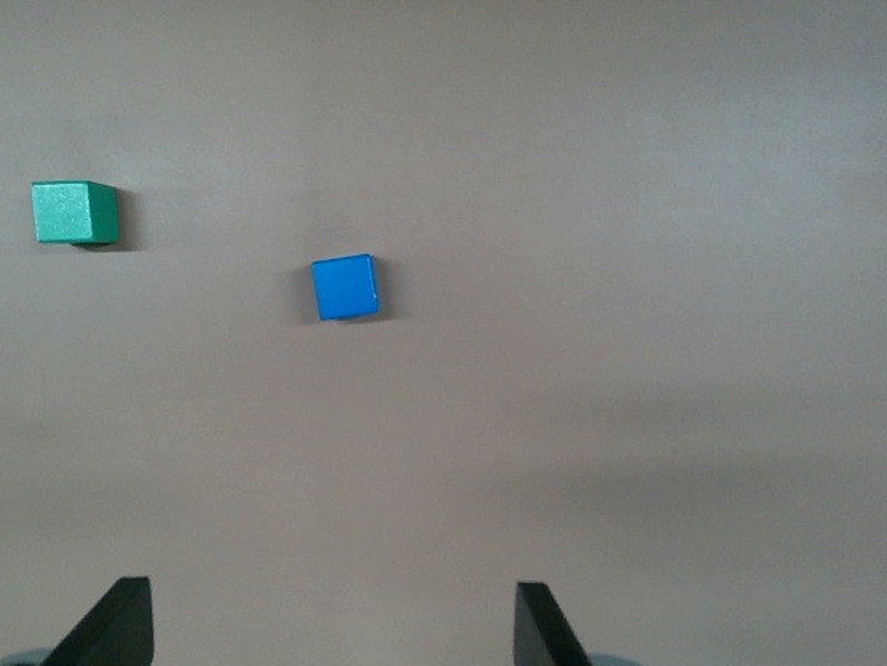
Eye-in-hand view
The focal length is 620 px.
Q: Is the blue block located at (343, 286) small enough across to fit a 4 inches opening?
A: yes
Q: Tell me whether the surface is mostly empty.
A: Yes, it's mostly empty.
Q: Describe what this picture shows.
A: A green block and a blue block sit apart on a plain greyish-brown surface, with two dark gripper fingers visible at the bottom edge.
